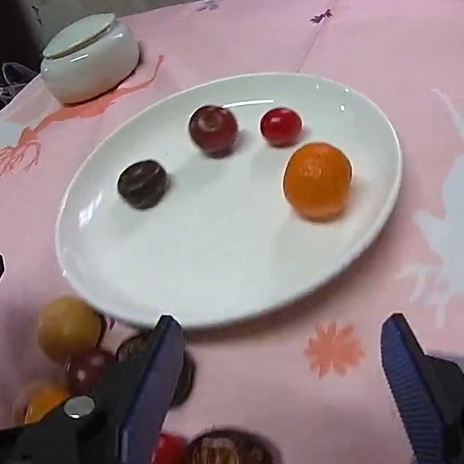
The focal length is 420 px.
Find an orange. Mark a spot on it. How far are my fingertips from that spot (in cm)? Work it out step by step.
Where the fingertips would meet: pixel (287, 333), depth ~ 12.9 cm
Orange: pixel (318, 170), depth ~ 25.2 cm
Ahead = object depth - fingertip depth = 25.2 - 12.9 = 12.3 cm
Right of the fingertips ~ 1.9 cm
Down from the fingertips ~ -6.5 cm
Straight-line distance = sqrt(ahead**2 + right**2 + down**2) = sqrt(12.3**2 + 1.9**2 + (-6.5)**2) = 14.0 cm
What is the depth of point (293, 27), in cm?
48.5
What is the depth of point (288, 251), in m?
0.263
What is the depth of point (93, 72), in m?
0.465
